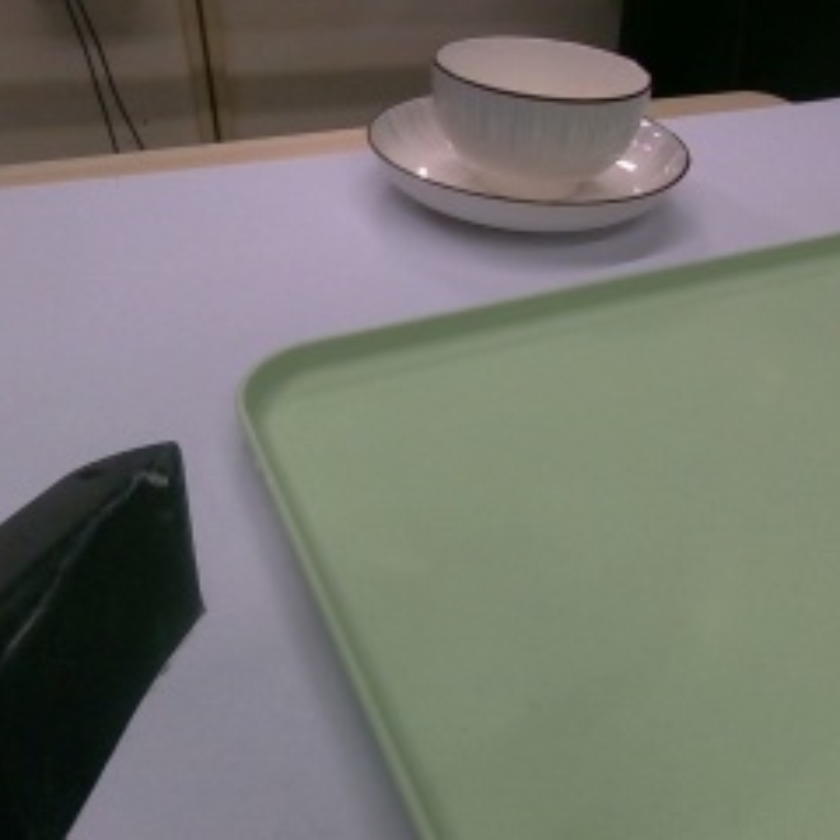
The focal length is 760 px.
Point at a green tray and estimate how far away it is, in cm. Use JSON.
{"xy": [600, 470], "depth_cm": 25.9}
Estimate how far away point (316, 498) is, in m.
0.24
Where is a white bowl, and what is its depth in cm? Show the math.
Position in the image: (540, 99)
Opposite edges: (435, 104), (636, 129)
Size in the image = √((636 - 435)² + (129 - 104)²) = 203 px
Actual size ≈ 10.2 cm
Depth = focal length × actual size / size in the image = 760 × 10.2 / 203 = 38.2 cm
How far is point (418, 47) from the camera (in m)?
1.57
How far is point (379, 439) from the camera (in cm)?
26.3
